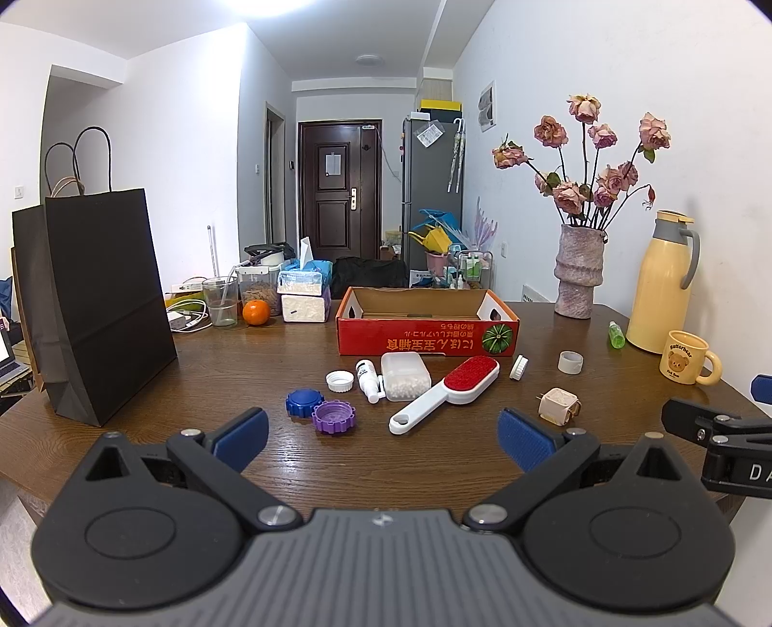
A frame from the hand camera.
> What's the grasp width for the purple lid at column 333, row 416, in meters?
0.053 m.
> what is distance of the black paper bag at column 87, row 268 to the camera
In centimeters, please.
37.7 cm.
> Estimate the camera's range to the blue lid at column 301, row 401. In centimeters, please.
47.0 cm.
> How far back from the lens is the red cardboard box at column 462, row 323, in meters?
0.620 m.
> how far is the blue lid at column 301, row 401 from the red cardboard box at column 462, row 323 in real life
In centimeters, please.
30.7 cm.
